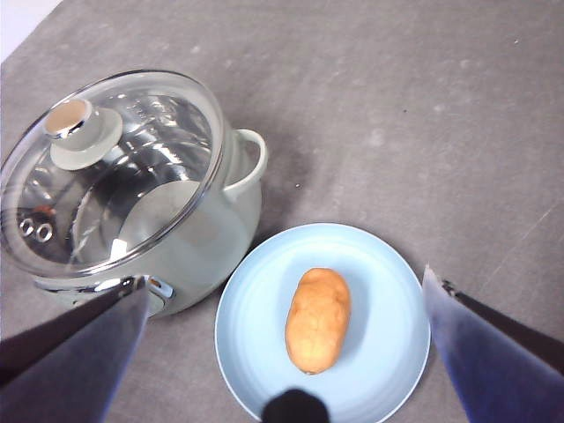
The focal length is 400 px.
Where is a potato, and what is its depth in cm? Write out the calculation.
Position in the image: (320, 310)
Edge pixels: (303, 370), (332, 271)
Span in pixels = sqrt((332 - 303)^2 + (370 - 271)^2) = 103 px
Physical span ≈ 8.9 cm
Distance = focal length * physical span / span in pixels = 400 * 8.9 / 103 = 34.6 cm
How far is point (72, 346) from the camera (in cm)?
8.8
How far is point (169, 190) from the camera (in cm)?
50.6
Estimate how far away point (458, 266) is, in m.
0.391
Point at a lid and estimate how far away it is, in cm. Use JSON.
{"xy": [91, 175], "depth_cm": 46.0}
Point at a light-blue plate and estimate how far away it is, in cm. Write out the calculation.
Position in the image: (374, 374)
Edge pixels: (322, 224), (322, 400)
Span in pixels = 400 - 224 = 176 px
Physical span ≈ 16.8 cm
Distance = focal length * physical span / span in pixels = 400 * 16.8 / 176 = 38.2 cm
